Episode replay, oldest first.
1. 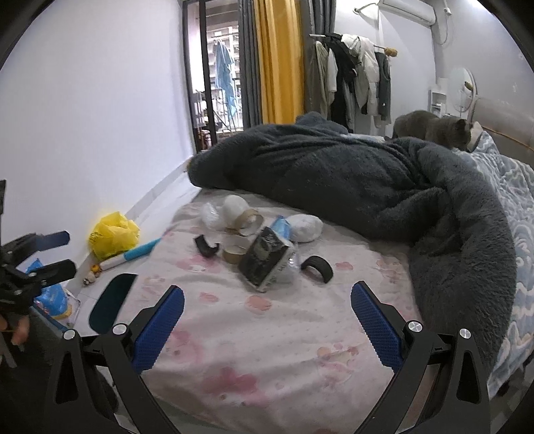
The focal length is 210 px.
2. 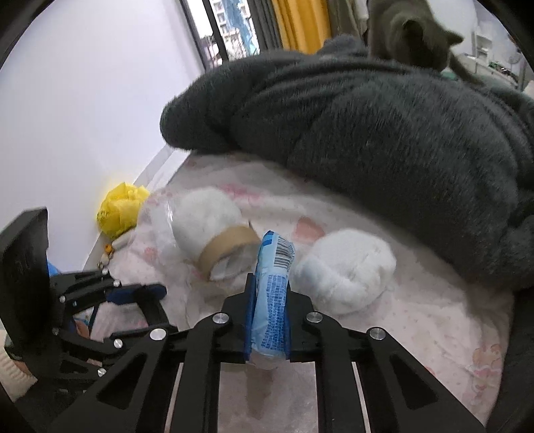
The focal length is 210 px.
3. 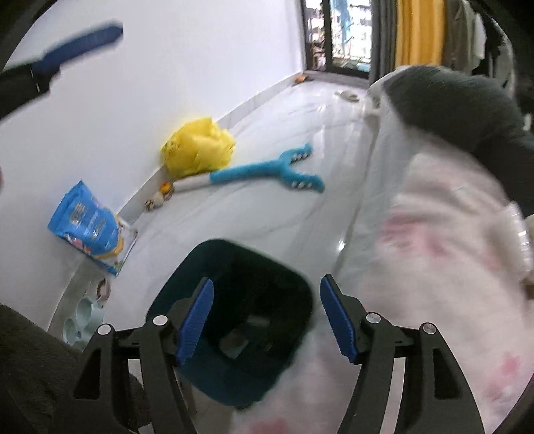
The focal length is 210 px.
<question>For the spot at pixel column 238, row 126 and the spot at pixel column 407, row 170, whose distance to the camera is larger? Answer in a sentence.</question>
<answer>The spot at pixel column 238, row 126, it's more distant.</answer>
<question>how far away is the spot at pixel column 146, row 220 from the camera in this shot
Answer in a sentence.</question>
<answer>I'd say 77.2 cm.</answer>
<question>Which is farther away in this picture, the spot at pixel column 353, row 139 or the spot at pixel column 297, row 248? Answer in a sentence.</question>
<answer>My answer is the spot at pixel column 353, row 139.</answer>
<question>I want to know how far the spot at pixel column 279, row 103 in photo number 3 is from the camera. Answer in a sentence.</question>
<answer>It's about 128.6 cm away.</answer>
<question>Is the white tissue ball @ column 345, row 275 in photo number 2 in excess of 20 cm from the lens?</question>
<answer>no</answer>
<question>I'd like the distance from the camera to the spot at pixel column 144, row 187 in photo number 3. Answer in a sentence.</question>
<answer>Its depth is about 77.5 cm.</answer>
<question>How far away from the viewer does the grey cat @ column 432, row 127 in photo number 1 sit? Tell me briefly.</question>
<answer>Close to 46.6 cm.</answer>
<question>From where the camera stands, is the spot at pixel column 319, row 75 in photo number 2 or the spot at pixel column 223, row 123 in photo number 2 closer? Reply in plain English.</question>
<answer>The spot at pixel column 319, row 75 in photo number 2, it seems.</answer>
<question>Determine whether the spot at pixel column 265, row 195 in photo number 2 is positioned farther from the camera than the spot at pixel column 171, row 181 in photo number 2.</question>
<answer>no</answer>
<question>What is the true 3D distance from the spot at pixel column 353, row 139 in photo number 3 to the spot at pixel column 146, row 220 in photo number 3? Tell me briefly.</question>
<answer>106.5 cm or so.</answer>
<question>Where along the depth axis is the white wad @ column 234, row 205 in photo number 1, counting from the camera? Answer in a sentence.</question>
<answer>I'd say 36.5 cm.</answer>
